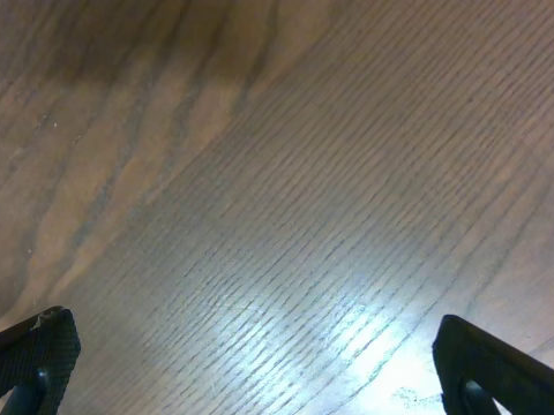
1. Tell me the distance from the viewpoint to pixel (453, 391).
A: 31.5 cm
B: 58.9 cm
C: 16.8 cm
D: 9.0 cm
D
2. Range to pixel (17, 218)?
A: 18.8 cm
B: 28.3 cm
C: 42.6 cm
A
3. Measure the straight-line distance from pixel (381, 309) to pixel (17, 218).
A: 20.4 cm
B: 13.4 cm
A
